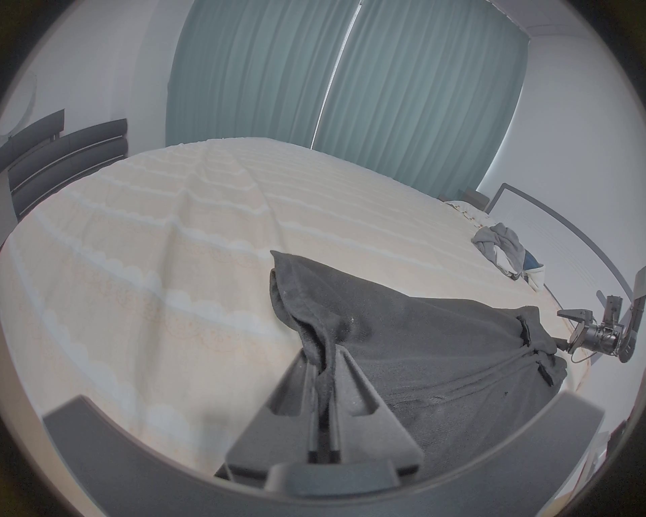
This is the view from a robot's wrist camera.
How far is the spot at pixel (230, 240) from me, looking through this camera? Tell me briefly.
It's 17 centimetres away.
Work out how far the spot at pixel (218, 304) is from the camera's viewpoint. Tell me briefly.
That's 12 centimetres.
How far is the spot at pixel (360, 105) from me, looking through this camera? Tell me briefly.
The camera is 110 centimetres from the spot at pixel (360, 105).
